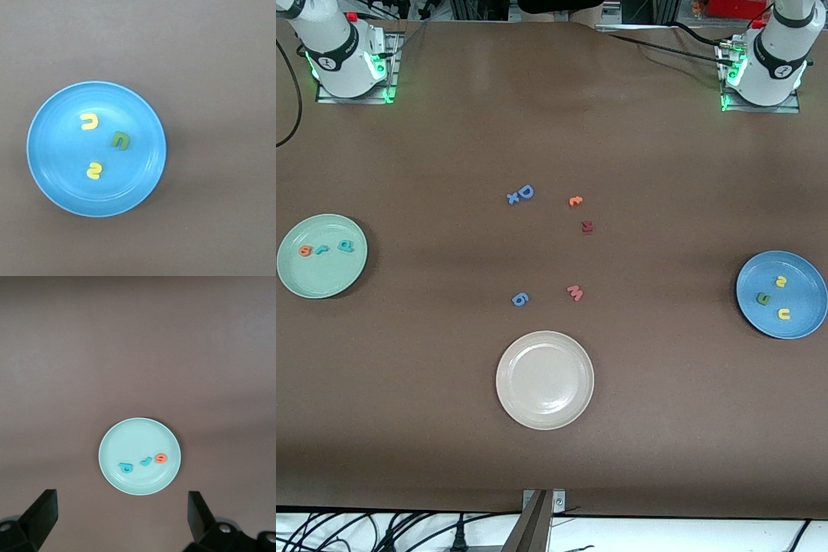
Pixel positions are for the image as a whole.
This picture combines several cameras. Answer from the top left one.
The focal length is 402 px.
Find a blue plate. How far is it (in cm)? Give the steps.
Pixel: (55, 186)
Edge pixels: (26, 149), (166, 149)
Size in the image = 166 - 26 = 140 px
Actual size ≈ 19.8 cm
Depth = focal length · actual size / size in the image = 402 · 19.8 / 140 = 56.9 cm
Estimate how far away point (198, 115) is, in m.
0.58
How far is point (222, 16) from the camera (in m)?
0.55
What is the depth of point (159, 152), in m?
0.57
